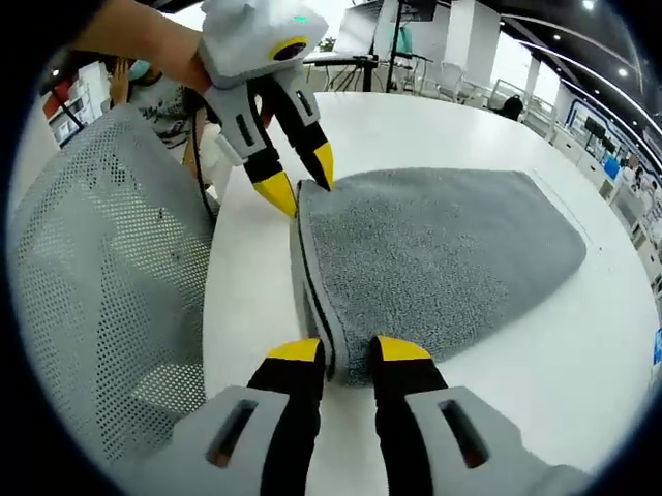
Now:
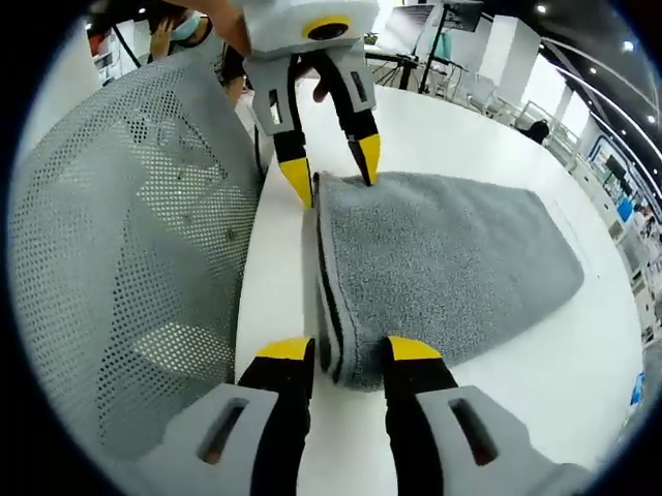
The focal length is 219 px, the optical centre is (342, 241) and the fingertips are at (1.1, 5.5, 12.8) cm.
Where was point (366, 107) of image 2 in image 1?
[314, 120]
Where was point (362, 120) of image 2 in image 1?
[312, 132]
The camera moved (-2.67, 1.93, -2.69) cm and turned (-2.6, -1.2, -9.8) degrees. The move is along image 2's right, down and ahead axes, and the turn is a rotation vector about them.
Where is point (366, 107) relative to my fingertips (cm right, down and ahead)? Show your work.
Match in image 1: (314, 120)
Lens distortion: too large to triangulate
Estimated depth ≈ 15.4 cm
Right of the camera ≈ 2.0 cm
Down from the camera ≈ -10.9 cm
Offset = (right, down, depth) − fingertips = (2.0, -10.9, 15.4) − (1.1, 5.5, 12.8) = (0.9, -16.4, 2.6) cm
Would closing now pinch that exact spot? no
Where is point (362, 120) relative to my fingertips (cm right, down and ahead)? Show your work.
Match in image 1: (312, 132)
Lens distortion: too large to triangulate
Estimated depth ≈ 16.1 cm
Right of the camera ≈ 1.7 cm
Down from the camera ≈ -10.0 cm
Offset = (right, down, depth) − fingertips = (1.7, -10.0, 16.1) − (1.1, 5.5, 12.8) = (0.6, -15.5, 3.3) cm
Would closing now pinch that exact spot? no
